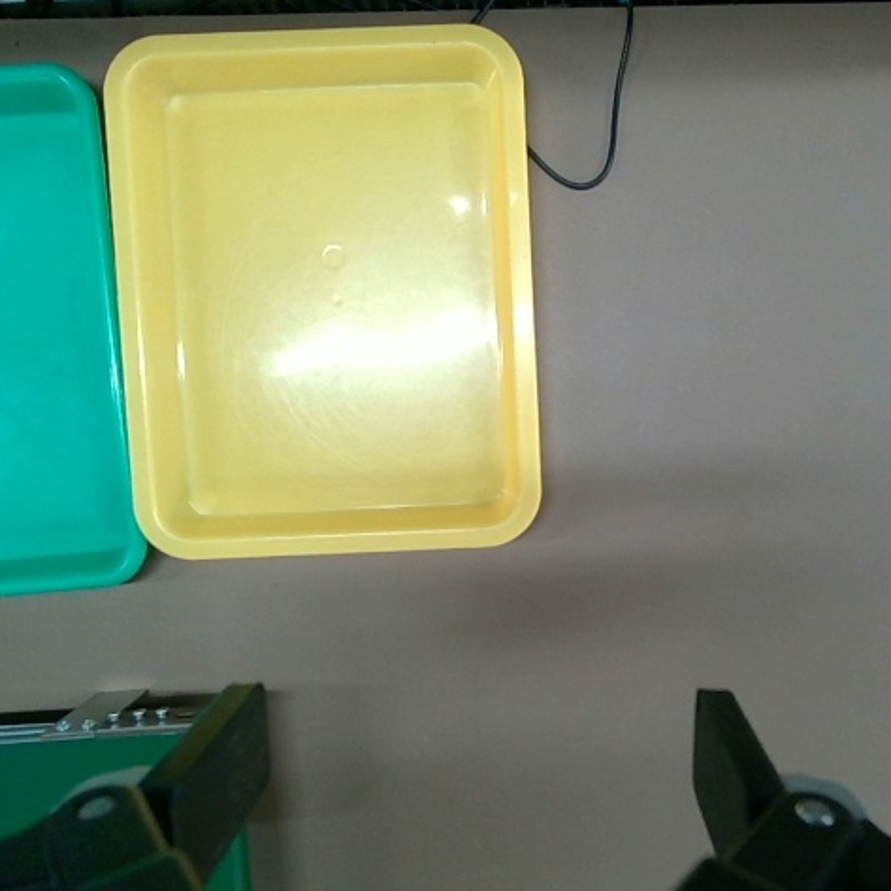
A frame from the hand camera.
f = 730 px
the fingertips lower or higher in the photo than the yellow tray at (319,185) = lower
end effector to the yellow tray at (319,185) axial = 0.35 metres
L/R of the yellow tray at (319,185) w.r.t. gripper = left
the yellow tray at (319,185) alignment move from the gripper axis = 0.13 metres to the left / 0.19 metres up
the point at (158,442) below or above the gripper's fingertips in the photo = above
